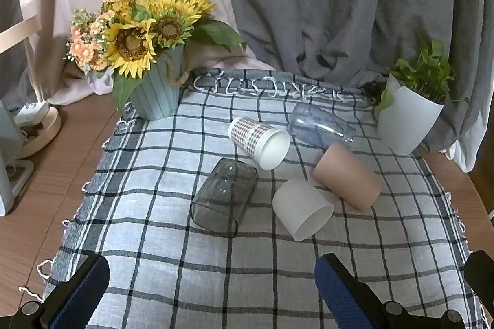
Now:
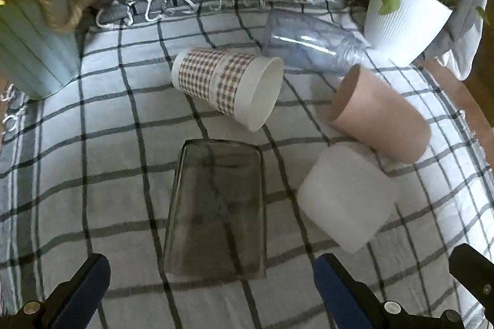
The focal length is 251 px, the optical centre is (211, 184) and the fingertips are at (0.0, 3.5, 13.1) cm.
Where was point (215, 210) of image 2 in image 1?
[226, 201]
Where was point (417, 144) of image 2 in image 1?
[369, 198]
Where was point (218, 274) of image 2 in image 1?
[217, 231]
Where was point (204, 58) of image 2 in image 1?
[247, 124]
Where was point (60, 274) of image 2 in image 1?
[129, 208]
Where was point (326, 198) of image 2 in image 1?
[288, 206]
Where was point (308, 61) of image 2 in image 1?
[319, 141]
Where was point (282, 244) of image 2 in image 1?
[257, 228]
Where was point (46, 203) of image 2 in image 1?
[136, 172]
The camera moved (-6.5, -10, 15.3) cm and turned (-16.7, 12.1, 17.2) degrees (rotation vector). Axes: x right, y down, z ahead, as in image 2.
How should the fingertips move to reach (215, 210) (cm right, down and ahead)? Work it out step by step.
In image 1: (226, 201)
Lens distortion: small
Without the rotation = (226, 201) rotated by (16.7, -12.1, -17.2) degrees = (166, 130)
Shift in y = 130 − 210 = -80 px
Pixels from centre = 130 − 184 = -54 px
Depth = (focal length × move down − pixels from centre × move ahead) ÷ shift = (251 × (-10) − (-54) × 15.3) ÷ (-80) = (-2510 − (-826.2)) ÷ (-80) = -1683.8 ÷ (-80) = 21.0 cm
Right of the camera = (x − centre x) × depth ÷ focal length = (215 − 211) × 21.0 ÷ 251 = 0.3 cm
Down from the camera = (y − centre y) × depth ÷ focal length = (210 − 184) × 21.0 ÷ 251 = 2.2 cm
From the fingertips = (right, down, depth) − fingertips = (0.3, 2.2, 21.0) − (0.0, 3.5, 13.1) = (0.3, -1.3, 7.9) cm
Between the fingers? no
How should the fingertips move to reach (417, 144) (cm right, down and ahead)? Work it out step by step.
In image 1: (369, 198)
Lens distortion: too large to triangulate
Estimated depth ≈ 18.6 cm
Right of the camera ≈ 20.6 cm
Down from the camera ≈ -4.0 cm
From the fingertips = (right, down, depth) − fingertips = (20.6, -4.0, 18.6) − (0.0, 3.5, 13.1) = (20.6, -7.5, 5.5) cm
Between the fingers? no
